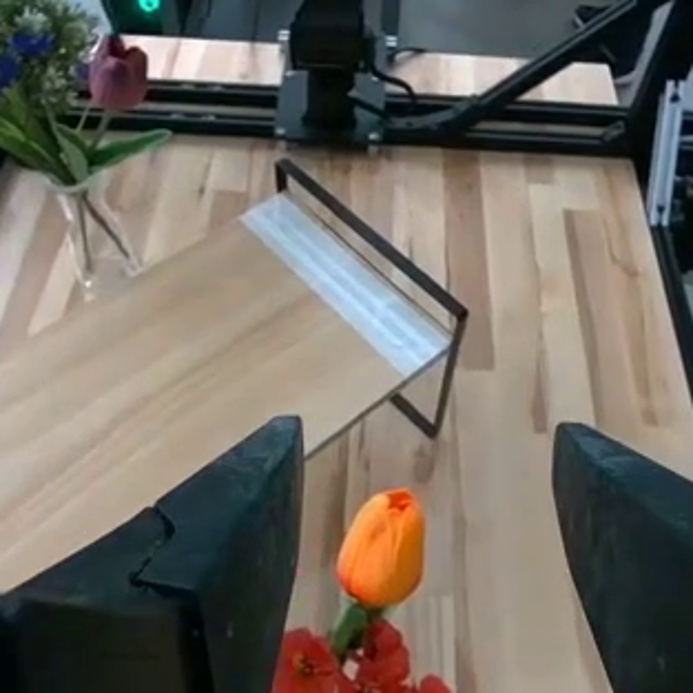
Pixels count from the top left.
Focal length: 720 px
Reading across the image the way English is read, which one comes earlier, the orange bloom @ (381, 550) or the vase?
The vase.

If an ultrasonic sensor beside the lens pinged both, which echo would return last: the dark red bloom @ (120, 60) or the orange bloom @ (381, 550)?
The dark red bloom.

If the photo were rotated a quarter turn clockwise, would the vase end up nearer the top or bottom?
Top.

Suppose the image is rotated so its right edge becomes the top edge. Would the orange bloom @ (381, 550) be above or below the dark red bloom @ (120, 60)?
Above.

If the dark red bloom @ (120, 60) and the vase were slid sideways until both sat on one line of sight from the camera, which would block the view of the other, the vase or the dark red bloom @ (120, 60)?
The dark red bloom.

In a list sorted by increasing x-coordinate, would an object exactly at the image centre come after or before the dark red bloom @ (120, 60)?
After.

